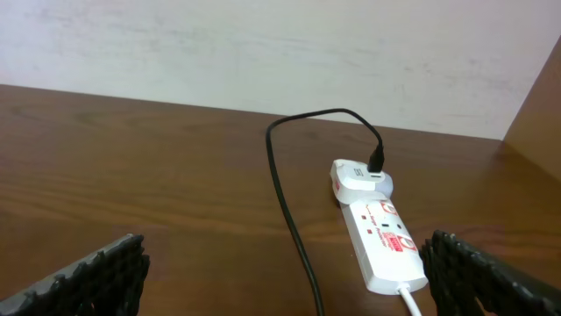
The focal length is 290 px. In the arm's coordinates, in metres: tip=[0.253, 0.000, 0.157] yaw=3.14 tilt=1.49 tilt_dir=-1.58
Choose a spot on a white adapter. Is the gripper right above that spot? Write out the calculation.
White adapter: at (356, 178)
Spot straight below the gripper: below the picture
Gap right in the picture ≈ 0.109 m
Gap up in the picture ≈ 0.234 m
Picture right, in the arm's axes = (cos(yaw), sin(yaw)) = (cos(3.14), sin(3.14)) = (-1.000, 0.002)
Picture up, in the arm's axes = (-sin(yaw), cos(yaw)) = (-0.002, -1.000)
Move = gap right * picture right + gap up * picture up = 0.109 * (-1.000, 0.002) + 0.234 * (-0.002, -1.000) = (-0.109, -0.234) m
Goal = tip + move = (0.253, 0.000) + (-0.109, -0.234) = (0.144, -0.234) m
Length of the move = sqrt((-0.109)^2 + (-0.234)^2) = 0.258 m
Lined up (within 0.02 m)? 0.258 >= 0.02, so no
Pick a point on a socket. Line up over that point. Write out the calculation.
Socket: at (381, 241)
Spot straight below the gripper: below the picture
Gap right in the picture ≈ 0.126 m
Gap up in the picture ≈ 0.157 m
Picture right, in the arm's axes = (cos(yaw), sin(yaw)) = (cos(3.14), sin(3.14)) = (-1.000, 0.002)
Picture up, in the arm's axes = (-sin(yaw), cos(yaw)) = (-0.002, -1.000)
Move = gap right * picture right + gap up * picture up = 0.126 * (-1.000, 0.002) + 0.157 * (-0.002, -1.000) = (-0.126, -0.157) m
Goal = tip + move = (0.253, 0.000) + (-0.126, -0.157) = (0.127, -0.157) m
Length of the move = sqrt((-0.126)^2 + (-0.157)^2) = 0.201 m
Lined up already (within 0.02 m)? 0.201 >= 0.02, so no
